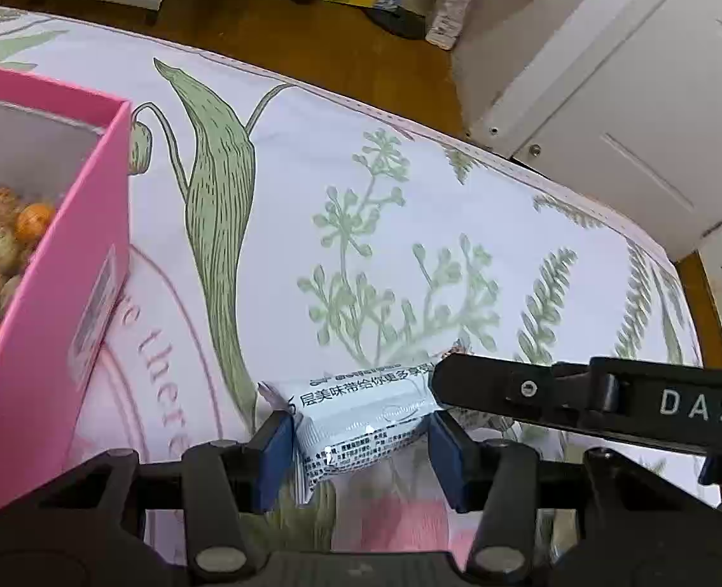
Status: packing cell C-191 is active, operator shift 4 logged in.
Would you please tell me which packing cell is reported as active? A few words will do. Packing cell C-191
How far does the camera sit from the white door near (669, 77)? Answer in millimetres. 925 millimetres
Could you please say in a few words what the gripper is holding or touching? A small white printed packet
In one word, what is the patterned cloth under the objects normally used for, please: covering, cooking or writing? Covering
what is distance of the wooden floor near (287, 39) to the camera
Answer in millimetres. 1105 millimetres
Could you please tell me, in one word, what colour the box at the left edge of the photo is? Pink
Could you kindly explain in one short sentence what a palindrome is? A palindrome is a word or phrase that reads the same forwards and backwards.
